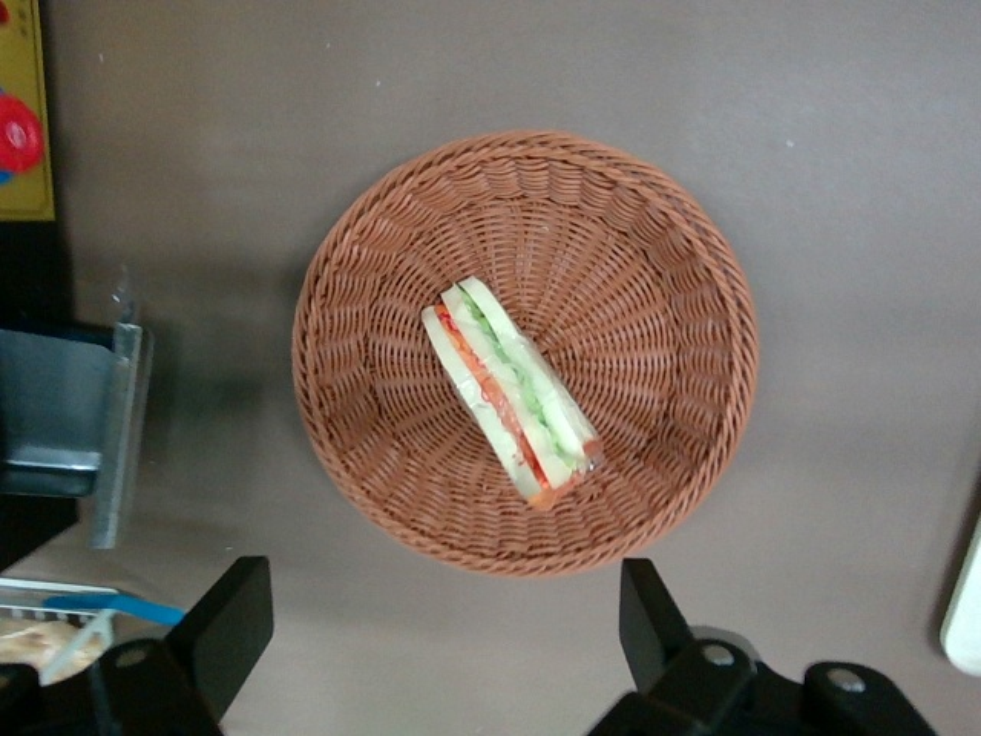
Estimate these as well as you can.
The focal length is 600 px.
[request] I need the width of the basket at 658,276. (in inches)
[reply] Approximately 11.4 in.
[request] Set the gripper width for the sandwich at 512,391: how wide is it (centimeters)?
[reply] Approximately 5.3 cm.
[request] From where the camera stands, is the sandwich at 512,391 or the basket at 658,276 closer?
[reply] The sandwich.
